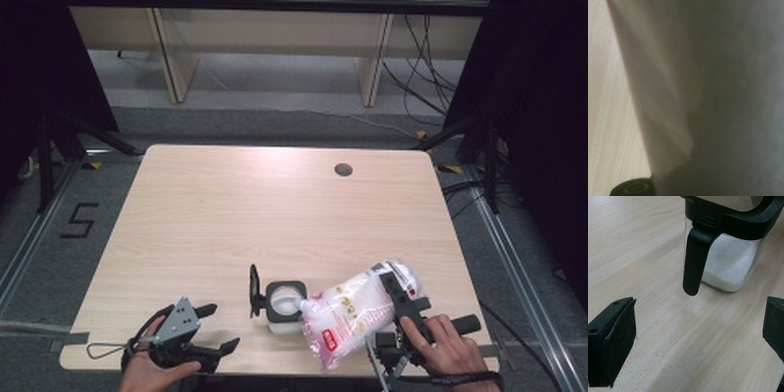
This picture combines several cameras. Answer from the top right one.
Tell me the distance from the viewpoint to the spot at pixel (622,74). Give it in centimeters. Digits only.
24.6
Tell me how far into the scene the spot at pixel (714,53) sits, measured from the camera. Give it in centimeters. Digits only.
5.1
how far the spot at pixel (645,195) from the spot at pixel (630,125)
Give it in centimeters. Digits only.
19.8
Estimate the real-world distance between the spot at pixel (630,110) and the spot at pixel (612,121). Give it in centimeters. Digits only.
2.1
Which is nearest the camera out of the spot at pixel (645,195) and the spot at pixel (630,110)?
spot at pixel (645,195)
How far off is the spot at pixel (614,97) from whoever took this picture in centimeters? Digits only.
24.4
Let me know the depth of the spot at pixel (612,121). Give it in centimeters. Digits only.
25.0
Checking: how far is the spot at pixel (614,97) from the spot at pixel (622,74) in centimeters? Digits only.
1.9
